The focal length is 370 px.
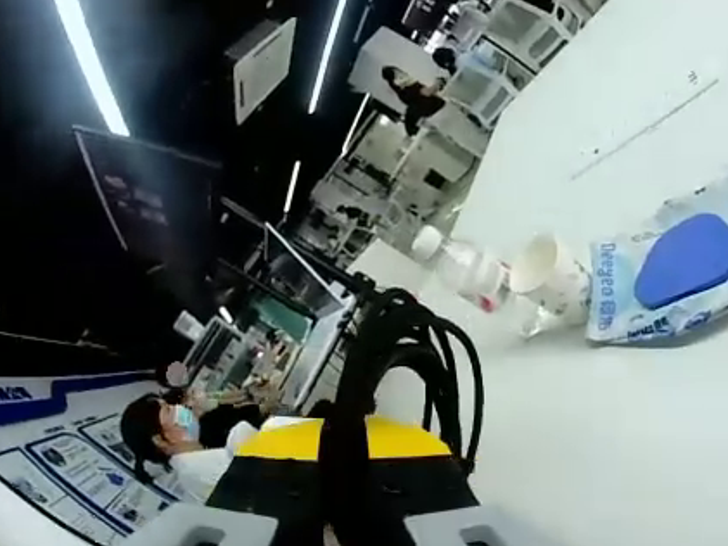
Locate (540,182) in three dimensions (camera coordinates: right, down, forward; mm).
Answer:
(316, -157, 582)

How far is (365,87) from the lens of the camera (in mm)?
4953

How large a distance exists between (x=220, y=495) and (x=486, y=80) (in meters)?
3.13

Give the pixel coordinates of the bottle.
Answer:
[464, 266]

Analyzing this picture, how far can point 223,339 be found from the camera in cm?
486.6

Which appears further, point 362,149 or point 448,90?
point 362,149

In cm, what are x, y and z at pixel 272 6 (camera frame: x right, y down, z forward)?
(-81.1, -250.3, 267.3)

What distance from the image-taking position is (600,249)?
0.997 ft

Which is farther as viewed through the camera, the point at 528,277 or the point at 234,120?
the point at 234,120

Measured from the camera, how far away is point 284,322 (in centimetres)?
157.5

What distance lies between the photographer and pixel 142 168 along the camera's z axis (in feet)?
2.08

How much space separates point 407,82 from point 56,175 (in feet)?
10.73

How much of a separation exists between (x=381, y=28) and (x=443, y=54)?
2706mm

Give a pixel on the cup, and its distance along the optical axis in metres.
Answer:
[545,275], 0.298 metres

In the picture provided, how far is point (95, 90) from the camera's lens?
142.7 cm

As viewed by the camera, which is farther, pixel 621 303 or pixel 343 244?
pixel 343 244

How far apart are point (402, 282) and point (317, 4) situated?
327.6cm

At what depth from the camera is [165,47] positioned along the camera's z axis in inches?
76.82

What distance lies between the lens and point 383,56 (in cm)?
475.7
